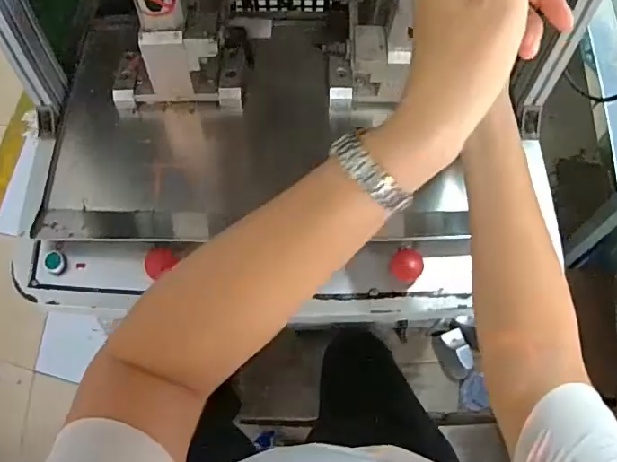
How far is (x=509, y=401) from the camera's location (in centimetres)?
40.3

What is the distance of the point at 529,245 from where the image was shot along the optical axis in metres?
0.436

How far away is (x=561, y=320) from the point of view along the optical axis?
16.41 inches

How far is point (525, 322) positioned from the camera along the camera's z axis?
41.9 centimetres

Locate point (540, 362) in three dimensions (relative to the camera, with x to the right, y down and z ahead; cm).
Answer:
(18.2, 10.9, 40.5)

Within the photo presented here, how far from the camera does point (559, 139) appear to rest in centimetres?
175.0

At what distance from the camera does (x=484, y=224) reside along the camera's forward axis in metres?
0.456

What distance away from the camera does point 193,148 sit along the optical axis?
0.814 m

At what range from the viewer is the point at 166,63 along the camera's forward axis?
2.153ft

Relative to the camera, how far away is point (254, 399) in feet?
4.322
